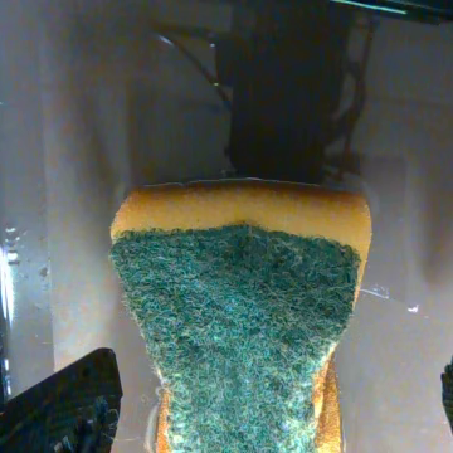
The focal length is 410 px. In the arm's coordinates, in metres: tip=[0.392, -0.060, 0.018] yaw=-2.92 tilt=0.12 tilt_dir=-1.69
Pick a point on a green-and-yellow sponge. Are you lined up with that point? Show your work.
Green-and-yellow sponge: at (235, 302)
Spot straight below the gripper: (278, 372)
Gap right in the image ~ -0.009 m
Gap up in the image ~ 0.023 m
Image right, in the arm's axes = (cos(yaw), sin(yaw)) = (cos(-2.92), sin(-2.92)) = (-0.976, -0.220)
Image up, in the arm's axes = (-sin(yaw), cos(yaw)) = (0.220, -0.976)
Move = gap right * image right + gap up * image up = -0.009 * (-0.976, -0.220) + 0.023 * (0.220, -0.976) = (0.014, -0.020) m
New position = tip + move = (0.392, -0.060) + (0.014, -0.020) = (0.406, -0.080) m
Distance to move = sqrt(0.014**2 + (-0.020)**2) = 0.024 m
Lined up (within 0.02 m)? 0.024 >= 0.02, so no
